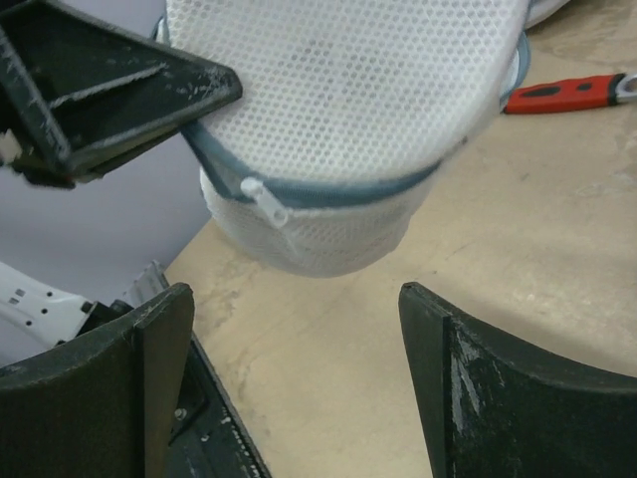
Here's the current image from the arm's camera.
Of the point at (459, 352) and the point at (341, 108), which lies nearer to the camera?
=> the point at (459, 352)
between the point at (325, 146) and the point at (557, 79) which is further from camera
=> the point at (557, 79)
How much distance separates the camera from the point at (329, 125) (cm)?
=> 19.3 cm
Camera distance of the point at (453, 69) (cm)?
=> 18.7 cm
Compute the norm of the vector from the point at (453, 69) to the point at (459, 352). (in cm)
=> 13.5 cm
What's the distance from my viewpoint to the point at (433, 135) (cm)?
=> 19.0 cm
